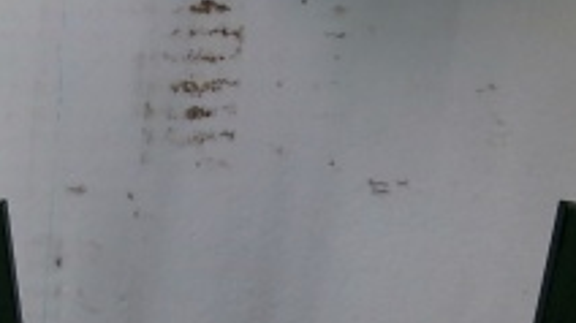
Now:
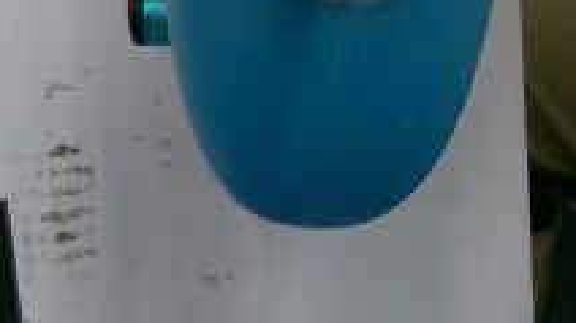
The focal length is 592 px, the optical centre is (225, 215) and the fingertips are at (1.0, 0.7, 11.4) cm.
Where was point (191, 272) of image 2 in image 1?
[353, 174]
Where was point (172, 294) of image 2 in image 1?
[325, 198]
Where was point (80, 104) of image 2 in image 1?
out of view
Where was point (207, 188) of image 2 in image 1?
[385, 73]
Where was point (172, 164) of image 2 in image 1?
[344, 36]
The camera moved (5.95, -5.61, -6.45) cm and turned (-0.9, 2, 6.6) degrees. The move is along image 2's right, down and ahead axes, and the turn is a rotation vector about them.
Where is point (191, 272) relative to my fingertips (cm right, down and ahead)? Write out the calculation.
In image 1: (353, 174)
Lens distortion: small
Corrected for the turn = (353, 174) rotated by (0.9, -2, -6.6) degrees = (326, 152)
Shift in x = 326 - 191 = 135 px
Pixels from centre = 326 - 225 = 101 px
Depth = (focal length * move right - pixels from centre * move ahead) / shift = (592 * 5.95 - 101 * (-6.45)) / 135 = (3522.4 - (-651.45)) / 135 = 4173.85 / 135 = 30.9 cm
Right of the camera = (x - centre x) * depth / focal length = (191 - 225) * 30.9 / 592 = -1.8 cm
Down from the camera = (y - centre y) * depth / focal length = (272 - 215) * 30.9 / 592 = 3.0 cm
From the fingertips = (right, down, depth) - fingertips = (-1.8, 3.0, 30.9) - (1.0, 0.7, 11.4) = (-2.8, 2.3, 19.5) cm
Is that point where the fingertips would close? no
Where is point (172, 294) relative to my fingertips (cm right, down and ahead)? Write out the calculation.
In image 1: (325, 198)
Lens distortion: small
Corrected for the turn = (325, 198) rotated by (0.9, -2, -6.6) degrees = (301, 179)
Shift in x = 301 - 172 = 129 px
Pixels from centre = 301 - 225 = 76 px
Depth = (focal length * move right - pixels from centre * move ahead) / shift = (592 * 5.95 - 76 * (-6.45)) / 129 = (3522.4 - (-490.2)) / 129 = 4012.6 / 129 = 31.1 cm
Right of the camera = (x - centre x) * depth / focal length = (172 - 225) * 31.1 / 592 = -2.8 cm
Down from the camera = (y - centre y) * depth / focal length = (294 - 215) * 31.1 / 592 = 4.2 cm
From the fingertips = (right, down, depth) - fingertips = (-2.8, 4.2, 31.1) - (1.0, 0.7, 11.4) = (-3.8, 3.5, 19.7) cm
Is that point where the fingertips would close? no
